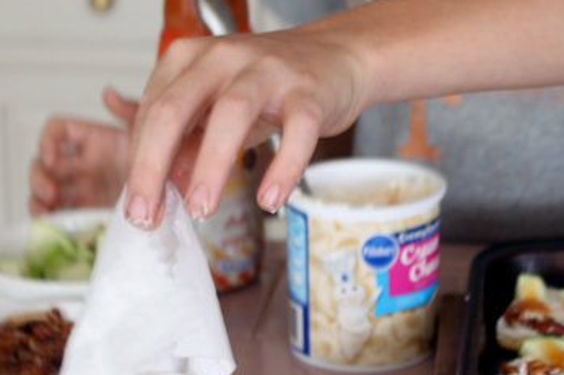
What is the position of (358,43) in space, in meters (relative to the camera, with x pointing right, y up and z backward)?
(0.04, 0.08, -0.58)

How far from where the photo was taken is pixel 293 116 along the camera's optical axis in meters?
0.52

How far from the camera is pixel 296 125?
1.69 ft

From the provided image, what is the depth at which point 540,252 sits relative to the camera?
82 centimetres

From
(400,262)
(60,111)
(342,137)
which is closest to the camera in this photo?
(400,262)

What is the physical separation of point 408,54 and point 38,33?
1.32 meters

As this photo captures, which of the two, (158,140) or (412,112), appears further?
(412,112)

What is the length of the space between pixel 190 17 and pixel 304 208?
18cm

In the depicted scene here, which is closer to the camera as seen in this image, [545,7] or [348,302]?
[545,7]

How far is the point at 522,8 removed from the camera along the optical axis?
62 cm

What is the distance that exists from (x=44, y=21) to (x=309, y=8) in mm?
715

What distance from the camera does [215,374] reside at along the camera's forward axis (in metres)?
0.63

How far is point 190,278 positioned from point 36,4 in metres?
1.27

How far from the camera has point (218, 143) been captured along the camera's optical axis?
51cm

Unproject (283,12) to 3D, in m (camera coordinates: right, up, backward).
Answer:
(0.00, 0.20, -1.23)

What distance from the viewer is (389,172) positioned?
84cm

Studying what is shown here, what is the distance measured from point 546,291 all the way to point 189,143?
0.34 meters

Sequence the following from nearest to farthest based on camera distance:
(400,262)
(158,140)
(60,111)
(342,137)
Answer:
1. (158,140)
2. (400,262)
3. (342,137)
4. (60,111)

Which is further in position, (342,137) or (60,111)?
(60,111)

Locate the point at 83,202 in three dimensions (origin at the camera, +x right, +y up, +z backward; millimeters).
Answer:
(-169, -12, -947)

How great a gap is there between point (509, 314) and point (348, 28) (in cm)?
29

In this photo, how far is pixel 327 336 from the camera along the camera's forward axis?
759 mm

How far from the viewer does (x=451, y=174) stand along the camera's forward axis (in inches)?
41.9
